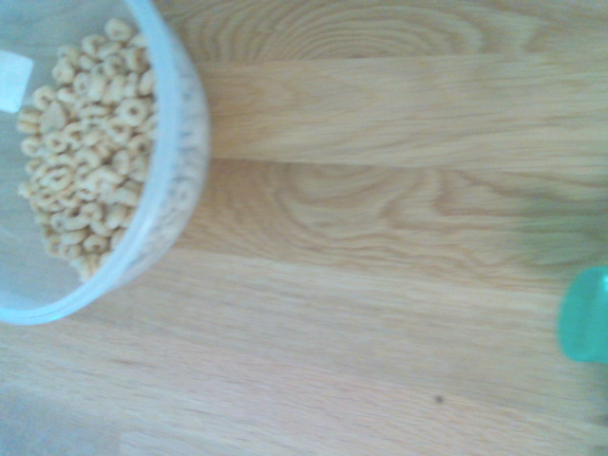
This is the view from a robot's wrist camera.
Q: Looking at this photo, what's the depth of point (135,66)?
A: around 28.1 cm
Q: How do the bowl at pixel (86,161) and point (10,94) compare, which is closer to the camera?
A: the bowl at pixel (86,161)
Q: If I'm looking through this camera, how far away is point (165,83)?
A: around 23.2 cm
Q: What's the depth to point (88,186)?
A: around 28.7 cm
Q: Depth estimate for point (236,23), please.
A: around 30.2 cm
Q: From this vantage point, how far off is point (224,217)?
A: around 30.4 cm
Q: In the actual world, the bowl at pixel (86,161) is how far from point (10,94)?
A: around 9.4 cm
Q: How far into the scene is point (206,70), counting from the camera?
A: around 30.9 cm
